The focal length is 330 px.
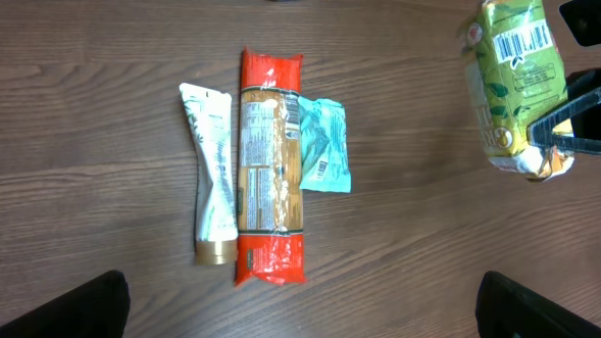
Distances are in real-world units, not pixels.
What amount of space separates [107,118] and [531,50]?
0.430 m

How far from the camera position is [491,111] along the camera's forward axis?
26.4cm

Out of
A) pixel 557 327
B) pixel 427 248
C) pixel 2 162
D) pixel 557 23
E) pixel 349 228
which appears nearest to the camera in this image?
pixel 557 327

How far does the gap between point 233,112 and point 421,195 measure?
0.311 metres

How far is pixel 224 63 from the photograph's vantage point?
0.448 m

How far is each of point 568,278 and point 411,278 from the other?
0.327 meters

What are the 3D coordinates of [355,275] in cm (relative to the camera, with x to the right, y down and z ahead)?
(7.7, 14.9, 46.5)

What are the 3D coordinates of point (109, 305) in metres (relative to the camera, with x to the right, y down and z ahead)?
(-0.050, 0.036, 0.085)

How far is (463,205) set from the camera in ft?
1.766

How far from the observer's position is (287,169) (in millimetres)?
419

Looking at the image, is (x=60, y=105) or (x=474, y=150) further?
(x=474, y=150)

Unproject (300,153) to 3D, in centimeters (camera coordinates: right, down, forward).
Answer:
(0.0, -2.0, 43.6)

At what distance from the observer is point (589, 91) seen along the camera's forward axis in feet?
0.820

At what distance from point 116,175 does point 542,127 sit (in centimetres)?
42.4

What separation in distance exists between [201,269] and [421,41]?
1.619ft

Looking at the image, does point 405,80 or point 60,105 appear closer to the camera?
point 60,105

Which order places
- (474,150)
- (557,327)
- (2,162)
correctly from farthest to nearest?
(474,150)
(2,162)
(557,327)

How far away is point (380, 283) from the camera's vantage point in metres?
0.475

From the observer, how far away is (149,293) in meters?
0.383

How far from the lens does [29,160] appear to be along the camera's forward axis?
364 millimetres

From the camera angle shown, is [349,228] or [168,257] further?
[349,228]

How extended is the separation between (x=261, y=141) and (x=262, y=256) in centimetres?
14.0

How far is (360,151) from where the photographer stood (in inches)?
19.44
